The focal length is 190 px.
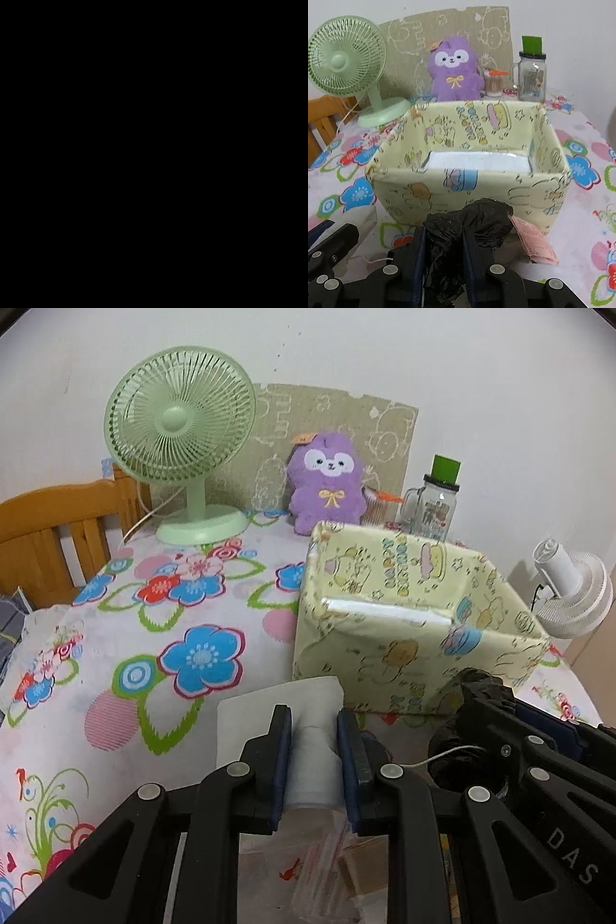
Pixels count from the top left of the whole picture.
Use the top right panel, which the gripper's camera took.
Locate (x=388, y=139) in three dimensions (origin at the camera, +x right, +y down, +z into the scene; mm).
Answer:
(-87, -20, 220)

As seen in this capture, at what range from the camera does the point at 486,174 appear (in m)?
0.152

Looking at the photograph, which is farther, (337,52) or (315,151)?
(315,151)

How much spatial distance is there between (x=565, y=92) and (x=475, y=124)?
0.502 meters

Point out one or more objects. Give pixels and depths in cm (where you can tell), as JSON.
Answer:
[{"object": "pink packet", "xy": [535, 242]}, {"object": "purple plush toy", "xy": [454, 69], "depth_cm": 47.1}, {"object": "green lid", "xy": [532, 45], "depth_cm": 40.5}, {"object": "open pale-yellow cartoon-print box", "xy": [470, 189], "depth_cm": 16.0}, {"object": "crumpled black plastic bag", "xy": [470, 222]}]

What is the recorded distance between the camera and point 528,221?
176mm

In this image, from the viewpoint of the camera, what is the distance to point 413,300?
0.181 ft

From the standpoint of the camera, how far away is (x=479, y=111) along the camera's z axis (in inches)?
10.86

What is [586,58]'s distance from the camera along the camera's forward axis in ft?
1.674

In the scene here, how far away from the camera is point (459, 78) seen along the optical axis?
0.474 meters

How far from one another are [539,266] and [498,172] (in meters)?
0.119

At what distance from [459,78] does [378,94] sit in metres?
0.236

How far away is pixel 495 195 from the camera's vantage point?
0.530 ft

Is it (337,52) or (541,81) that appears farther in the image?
(541,81)

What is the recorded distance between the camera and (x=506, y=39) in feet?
1.682

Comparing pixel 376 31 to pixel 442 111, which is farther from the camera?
pixel 376 31

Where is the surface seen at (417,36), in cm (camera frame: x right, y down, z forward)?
(-12.3, -37.5, 51.0)

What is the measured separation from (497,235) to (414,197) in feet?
0.297
